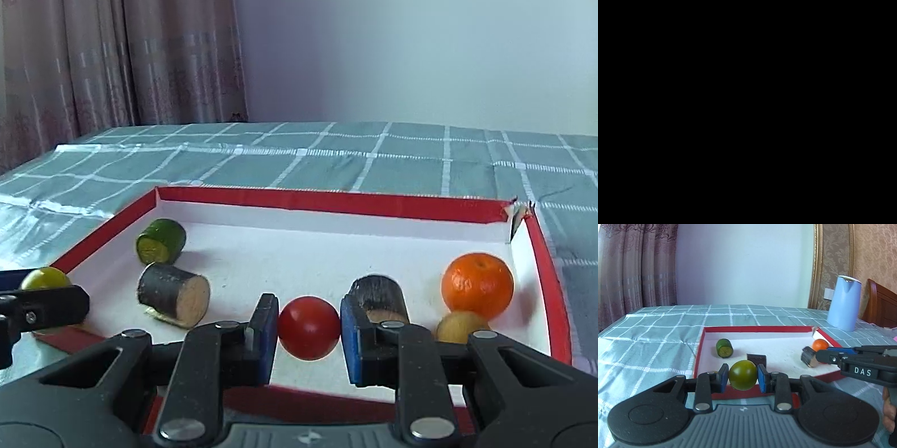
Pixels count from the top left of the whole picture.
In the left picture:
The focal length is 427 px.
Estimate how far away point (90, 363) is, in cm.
7.6
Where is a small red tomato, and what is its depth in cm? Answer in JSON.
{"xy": [308, 328], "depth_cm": 12.3}
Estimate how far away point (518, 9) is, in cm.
88.7
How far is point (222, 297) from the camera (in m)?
0.275
